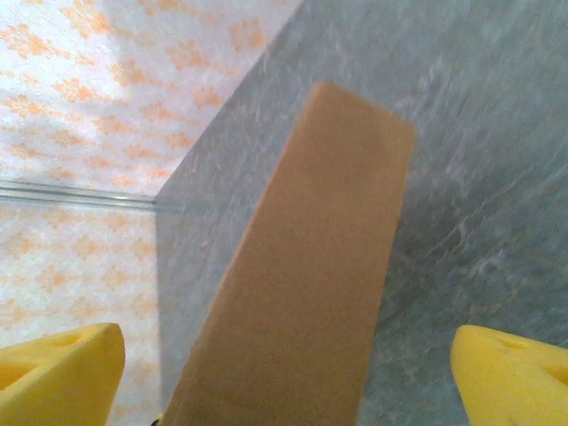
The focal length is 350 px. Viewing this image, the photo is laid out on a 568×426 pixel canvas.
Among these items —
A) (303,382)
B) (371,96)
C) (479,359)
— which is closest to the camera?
(479,359)

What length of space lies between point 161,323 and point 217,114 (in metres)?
0.486

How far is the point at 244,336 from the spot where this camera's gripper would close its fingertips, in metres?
0.017

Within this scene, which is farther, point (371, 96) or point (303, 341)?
point (371, 96)

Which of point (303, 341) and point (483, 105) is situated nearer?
point (303, 341)

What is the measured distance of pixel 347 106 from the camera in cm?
15.5

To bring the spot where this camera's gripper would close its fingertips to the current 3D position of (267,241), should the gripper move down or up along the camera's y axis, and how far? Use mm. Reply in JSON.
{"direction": "up", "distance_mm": 24}

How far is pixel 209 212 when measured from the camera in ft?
2.014

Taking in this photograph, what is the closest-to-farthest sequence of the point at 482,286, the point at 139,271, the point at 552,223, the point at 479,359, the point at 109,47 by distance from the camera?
the point at 479,359 < the point at 552,223 < the point at 482,286 < the point at 109,47 < the point at 139,271

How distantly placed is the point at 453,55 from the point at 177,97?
17.42 inches

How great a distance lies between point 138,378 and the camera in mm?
765

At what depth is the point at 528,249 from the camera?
215 millimetres

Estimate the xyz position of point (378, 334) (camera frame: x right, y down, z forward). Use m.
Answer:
(0.079, 0.108, 0.301)

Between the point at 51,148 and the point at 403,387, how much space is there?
2.342 feet

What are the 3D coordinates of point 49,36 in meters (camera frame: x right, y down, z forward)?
(-0.305, -0.221, 0.439)

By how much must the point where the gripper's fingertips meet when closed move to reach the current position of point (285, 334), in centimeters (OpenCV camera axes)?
(-0.1, 0.3, 1.5)

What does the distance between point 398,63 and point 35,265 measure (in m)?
0.802

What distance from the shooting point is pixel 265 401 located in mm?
99

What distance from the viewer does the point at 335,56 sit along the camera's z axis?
1.245 feet

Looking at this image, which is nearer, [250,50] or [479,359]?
[479,359]

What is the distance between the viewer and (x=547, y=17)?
0.714 feet

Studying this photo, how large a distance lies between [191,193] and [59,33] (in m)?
0.340

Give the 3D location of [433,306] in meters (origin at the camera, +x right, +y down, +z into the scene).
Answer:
(0.111, 0.073, 0.263)

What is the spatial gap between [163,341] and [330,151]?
2.493ft

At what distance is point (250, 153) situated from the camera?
51.3 centimetres

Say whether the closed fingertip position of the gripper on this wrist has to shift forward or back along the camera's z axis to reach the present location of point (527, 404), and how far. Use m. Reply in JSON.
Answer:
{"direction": "back", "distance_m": 0.027}

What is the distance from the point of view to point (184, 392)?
9.5cm
